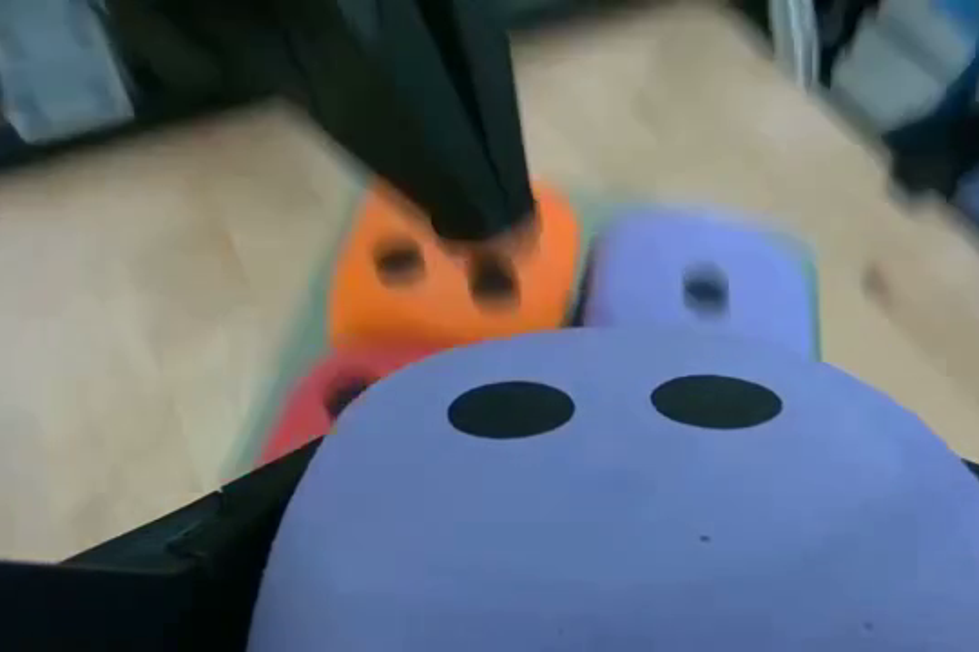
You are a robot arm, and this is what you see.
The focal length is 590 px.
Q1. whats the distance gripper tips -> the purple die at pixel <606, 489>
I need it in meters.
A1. 0.049 m

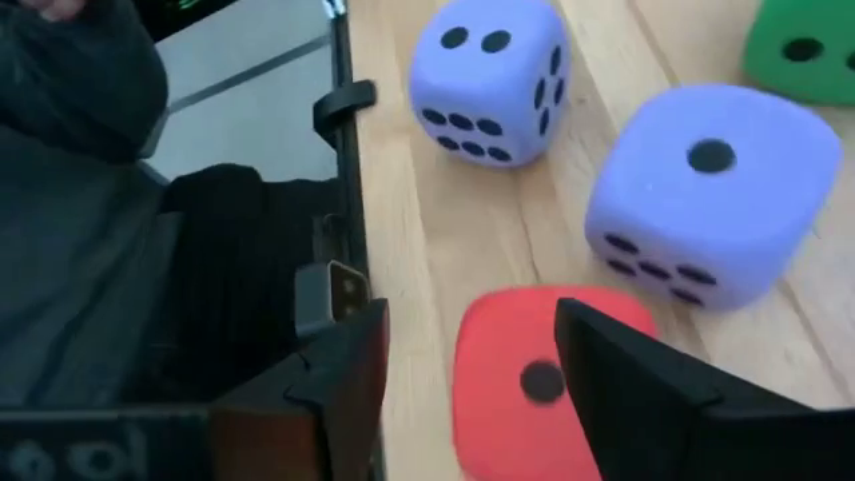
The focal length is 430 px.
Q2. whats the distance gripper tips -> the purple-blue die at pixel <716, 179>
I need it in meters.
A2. 0.129 m

